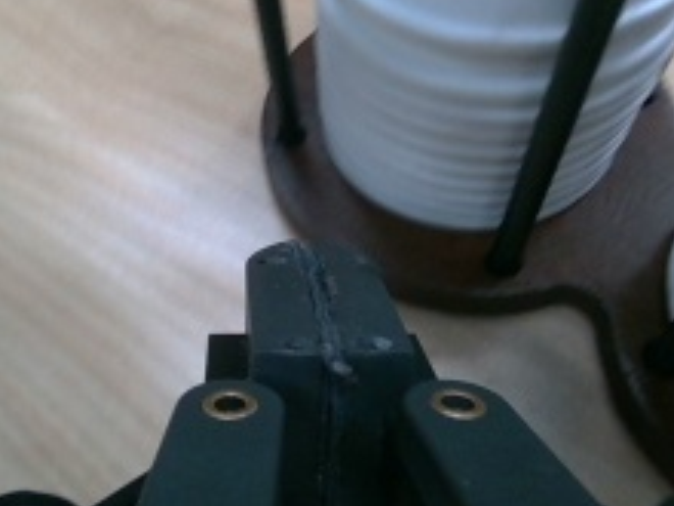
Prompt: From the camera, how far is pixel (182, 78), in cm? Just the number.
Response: 21.2

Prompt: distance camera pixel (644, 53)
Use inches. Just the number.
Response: 5.2

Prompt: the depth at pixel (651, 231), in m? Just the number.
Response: 0.166

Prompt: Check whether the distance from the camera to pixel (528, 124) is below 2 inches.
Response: No.

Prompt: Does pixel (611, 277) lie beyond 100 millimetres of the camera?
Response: Yes.

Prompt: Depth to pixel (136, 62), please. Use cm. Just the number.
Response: 21.6

